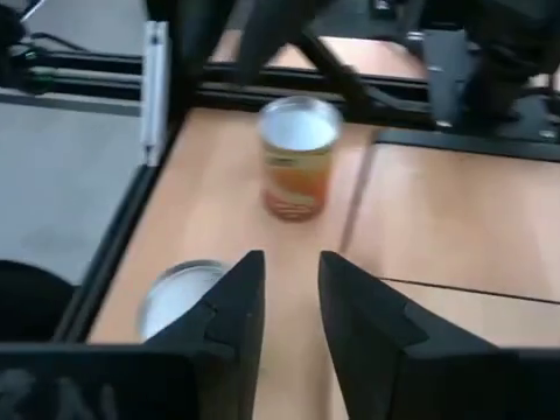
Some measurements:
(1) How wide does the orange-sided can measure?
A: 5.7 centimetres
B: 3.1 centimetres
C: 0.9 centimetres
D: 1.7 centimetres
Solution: A: 5.7 centimetres
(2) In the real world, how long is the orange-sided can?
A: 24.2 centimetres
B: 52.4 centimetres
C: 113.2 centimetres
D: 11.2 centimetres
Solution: D: 11.2 centimetres
